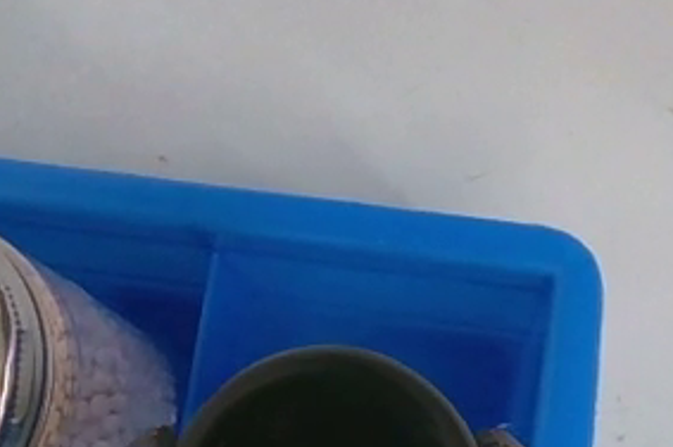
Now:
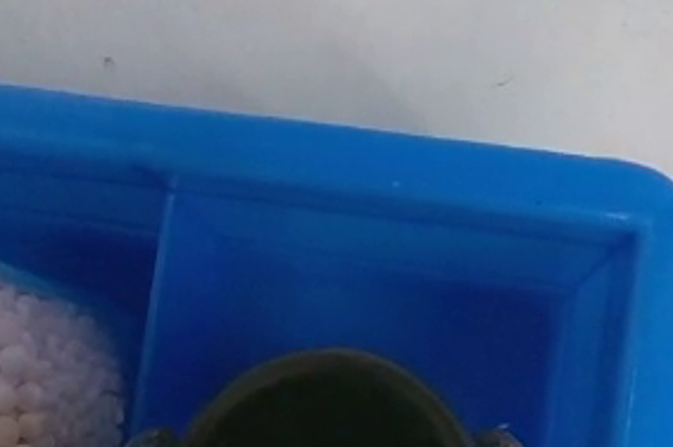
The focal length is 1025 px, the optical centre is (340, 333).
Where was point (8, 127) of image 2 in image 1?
[102, 200]
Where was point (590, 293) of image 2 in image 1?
[531, 330]
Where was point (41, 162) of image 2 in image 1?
[123, 227]
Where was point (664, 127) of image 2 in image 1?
[603, 212]
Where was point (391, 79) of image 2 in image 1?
[386, 174]
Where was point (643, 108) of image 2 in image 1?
[586, 197]
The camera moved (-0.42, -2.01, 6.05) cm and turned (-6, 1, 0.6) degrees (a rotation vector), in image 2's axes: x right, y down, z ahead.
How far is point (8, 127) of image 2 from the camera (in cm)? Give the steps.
Same point in image 1: (102, 200)
Lens distortion: small
Corrected for the turn = (102, 200) rotated by (6, -1, -0.6) degrees = (76, 91)
Parallax in x = 76 − 8 = 68 px
Pixels from centre = 76 − 340 = -264 px
Depth = (focal length × move right − pixels from centre × move ahead) ÷ parallax = (1025 × (-0.42) − (-264) × 6.05) ÷ 68 = (-430.5 − (-1597.2)) ÷ 68 = 1166.7 ÷ 68 = 17.2 cm
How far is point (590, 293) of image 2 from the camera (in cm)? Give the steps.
Same point in image 1: (531, 330)
Lens distortion: small
Corrected for the turn = (531, 330) rotated by (6, -1, -0.6) degrees = (513, 220)
Parallax in x = 513 − 590 = -77 px
Pixels from centre = 513 − 340 = 173 px
Depth = (focal length × move right − pixels from centre × move ahead) ÷ parallax = (1025 × (-0.42) − 173 × 6.05) ÷ (-77) = (-430.5 − 1046.65) ÷ (-77) = -1477.15 ÷ (-77) = 19.2 cm
